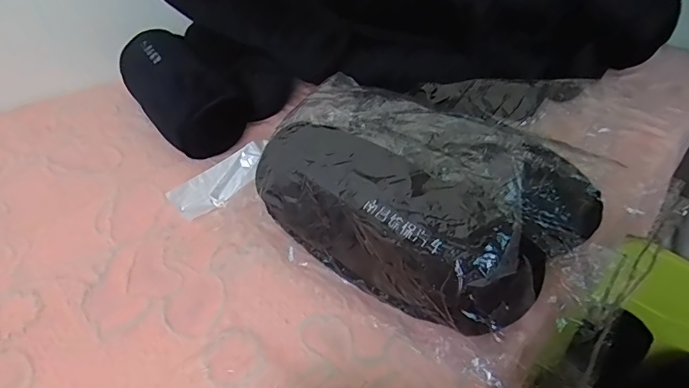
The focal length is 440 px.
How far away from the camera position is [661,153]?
2.214 ft

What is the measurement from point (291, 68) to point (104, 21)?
0.44 meters

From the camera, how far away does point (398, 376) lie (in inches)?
15.48

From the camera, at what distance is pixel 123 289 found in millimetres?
453

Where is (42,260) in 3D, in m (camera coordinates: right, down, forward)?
(-0.323, 0.072, 0.475)

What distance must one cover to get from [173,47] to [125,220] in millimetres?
290

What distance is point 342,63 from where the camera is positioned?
0.74 metres

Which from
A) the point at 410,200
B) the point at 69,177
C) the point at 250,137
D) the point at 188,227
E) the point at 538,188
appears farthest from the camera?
the point at 250,137

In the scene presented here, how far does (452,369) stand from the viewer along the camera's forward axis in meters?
0.39

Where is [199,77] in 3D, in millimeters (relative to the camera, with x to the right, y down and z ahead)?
(-198, -160, 607)

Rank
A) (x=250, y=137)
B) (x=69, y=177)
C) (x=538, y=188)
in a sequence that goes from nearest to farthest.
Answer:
(x=538, y=188), (x=69, y=177), (x=250, y=137)

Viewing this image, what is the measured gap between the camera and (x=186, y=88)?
1.985 ft

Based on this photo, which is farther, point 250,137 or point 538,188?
point 250,137

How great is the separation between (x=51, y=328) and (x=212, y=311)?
0.472ft

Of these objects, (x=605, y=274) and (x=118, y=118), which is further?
(x=118, y=118)

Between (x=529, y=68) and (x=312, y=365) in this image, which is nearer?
(x=312, y=365)

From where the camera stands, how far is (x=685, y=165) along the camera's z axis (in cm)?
95.8

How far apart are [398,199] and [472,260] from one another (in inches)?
3.49

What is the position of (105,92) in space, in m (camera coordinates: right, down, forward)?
(-0.417, -0.177, 0.773)

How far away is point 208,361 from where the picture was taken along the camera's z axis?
393 millimetres

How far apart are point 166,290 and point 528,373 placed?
35.3cm

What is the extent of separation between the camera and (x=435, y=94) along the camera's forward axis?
56.0 centimetres

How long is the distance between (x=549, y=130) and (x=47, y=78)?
91.6 centimetres
